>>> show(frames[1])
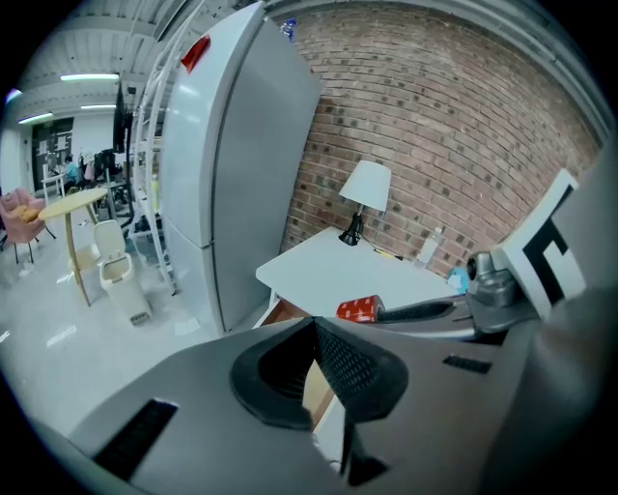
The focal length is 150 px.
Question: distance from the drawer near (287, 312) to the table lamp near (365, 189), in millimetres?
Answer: 552 mm

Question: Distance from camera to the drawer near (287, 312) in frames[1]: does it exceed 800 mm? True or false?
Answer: False

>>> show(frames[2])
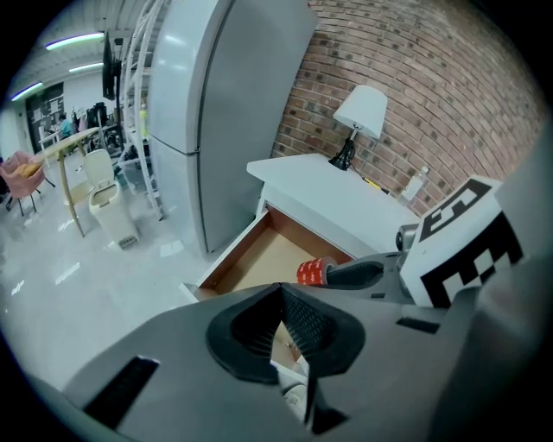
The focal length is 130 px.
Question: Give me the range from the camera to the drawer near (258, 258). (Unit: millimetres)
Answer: 396 mm

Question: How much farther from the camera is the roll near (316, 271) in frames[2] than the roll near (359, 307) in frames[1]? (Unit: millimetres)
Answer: 20 mm

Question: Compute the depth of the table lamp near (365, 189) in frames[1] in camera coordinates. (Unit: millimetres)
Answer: 524 mm

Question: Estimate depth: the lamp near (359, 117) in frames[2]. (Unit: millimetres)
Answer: 357 mm

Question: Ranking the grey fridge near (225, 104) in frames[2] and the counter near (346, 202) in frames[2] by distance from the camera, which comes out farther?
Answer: The grey fridge

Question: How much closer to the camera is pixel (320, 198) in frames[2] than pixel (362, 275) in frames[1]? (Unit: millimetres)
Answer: 224 mm

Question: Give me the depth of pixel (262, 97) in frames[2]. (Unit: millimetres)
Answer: 435 mm

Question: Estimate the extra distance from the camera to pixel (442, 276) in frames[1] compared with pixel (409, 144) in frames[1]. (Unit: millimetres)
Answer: 97 mm

